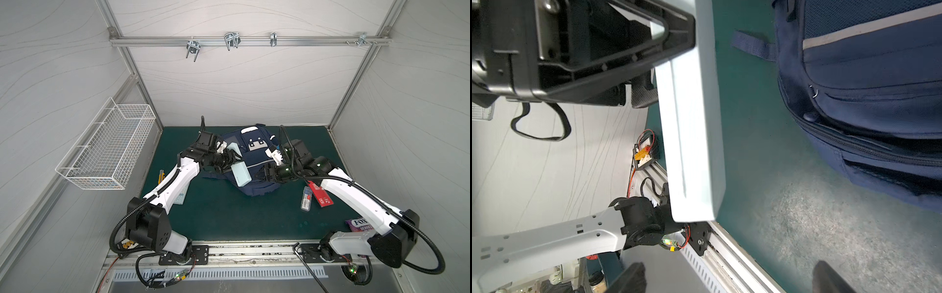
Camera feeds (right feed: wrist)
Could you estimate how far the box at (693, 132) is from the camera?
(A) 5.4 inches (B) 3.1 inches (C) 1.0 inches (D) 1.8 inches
A
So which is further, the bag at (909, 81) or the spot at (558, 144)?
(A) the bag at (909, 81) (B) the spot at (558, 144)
B
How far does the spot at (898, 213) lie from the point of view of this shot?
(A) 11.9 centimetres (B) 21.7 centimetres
B
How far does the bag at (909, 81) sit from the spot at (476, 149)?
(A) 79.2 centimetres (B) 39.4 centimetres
A
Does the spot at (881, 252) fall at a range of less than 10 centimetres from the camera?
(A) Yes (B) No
B
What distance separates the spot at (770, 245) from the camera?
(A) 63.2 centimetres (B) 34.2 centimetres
B
